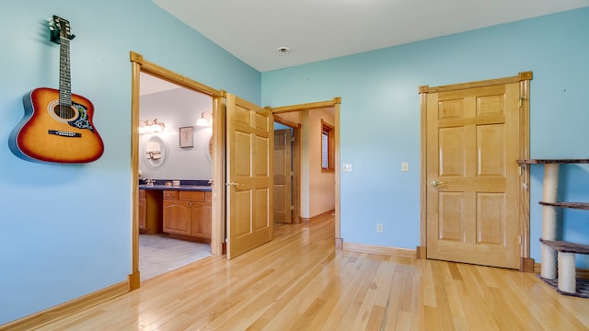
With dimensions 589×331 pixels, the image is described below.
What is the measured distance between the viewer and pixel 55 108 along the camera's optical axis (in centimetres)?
180

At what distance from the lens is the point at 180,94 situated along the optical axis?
4.99 metres

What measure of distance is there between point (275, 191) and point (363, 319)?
12.6 ft

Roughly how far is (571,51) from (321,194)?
469 centimetres

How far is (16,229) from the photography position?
1678 mm

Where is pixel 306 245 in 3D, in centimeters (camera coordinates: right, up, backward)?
(18, -114, -374)

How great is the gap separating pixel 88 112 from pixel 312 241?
312 cm

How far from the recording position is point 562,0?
8.23ft

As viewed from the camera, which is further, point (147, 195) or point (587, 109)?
point (147, 195)

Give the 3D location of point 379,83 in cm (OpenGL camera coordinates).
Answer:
(112, 108, -346)

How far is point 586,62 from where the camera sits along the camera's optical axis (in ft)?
8.63

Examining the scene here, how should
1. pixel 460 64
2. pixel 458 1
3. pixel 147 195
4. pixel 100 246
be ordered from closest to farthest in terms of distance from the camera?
pixel 100 246 → pixel 458 1 → pixel 460 64 → pixel 147 195

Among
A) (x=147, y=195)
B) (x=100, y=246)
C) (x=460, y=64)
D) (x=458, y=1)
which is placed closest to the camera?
(x=100, y=246)

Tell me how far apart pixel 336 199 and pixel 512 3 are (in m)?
2.78

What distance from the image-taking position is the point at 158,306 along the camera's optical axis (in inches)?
80.0

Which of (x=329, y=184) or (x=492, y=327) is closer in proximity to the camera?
(x=492, y=327)

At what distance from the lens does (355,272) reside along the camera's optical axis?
2.74 m

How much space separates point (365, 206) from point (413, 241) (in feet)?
2.29

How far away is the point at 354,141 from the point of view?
11.8 feet

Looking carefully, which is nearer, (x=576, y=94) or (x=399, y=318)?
(x=399, y=318)

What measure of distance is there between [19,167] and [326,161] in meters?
6.01

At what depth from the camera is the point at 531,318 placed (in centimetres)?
185

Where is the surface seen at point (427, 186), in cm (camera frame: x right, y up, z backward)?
(161, -25, -319)
